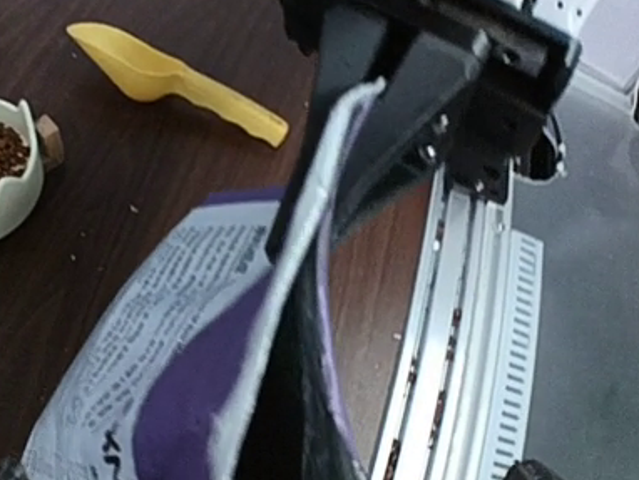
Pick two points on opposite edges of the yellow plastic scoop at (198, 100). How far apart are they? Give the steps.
Physical span ≈ 22.6 cm
Edges: (67, 33), (281, 144)
Span in the image = √((281 − 67)² + (144 − 33)²) = 241 px
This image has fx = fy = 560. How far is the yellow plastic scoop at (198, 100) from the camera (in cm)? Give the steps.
Distance from the camera = focal length × physical span / span in the image = 560 × 22.6 / 241 = 52.5 cm
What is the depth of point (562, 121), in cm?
62.2
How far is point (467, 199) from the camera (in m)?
0.532
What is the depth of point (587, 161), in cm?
59.4
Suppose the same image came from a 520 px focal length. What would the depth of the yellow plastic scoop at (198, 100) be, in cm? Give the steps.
Distance from the camera = focal length × physical span / span in the image = 520 × 22.6 / 241 = 48.8 cm
